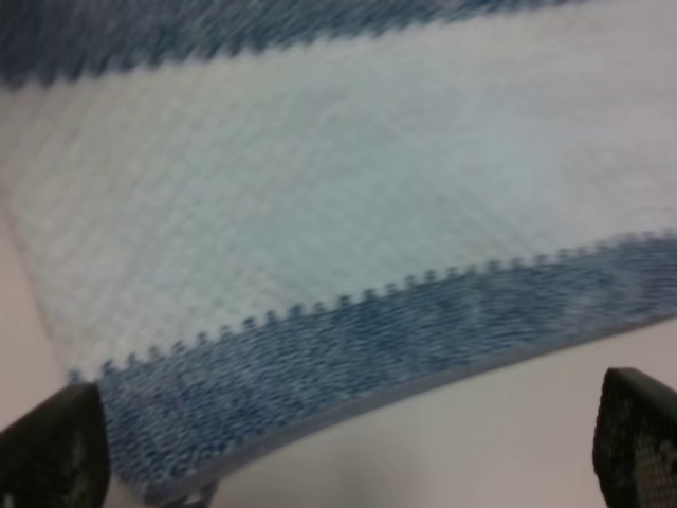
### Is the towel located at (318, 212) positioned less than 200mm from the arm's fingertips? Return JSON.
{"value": true}

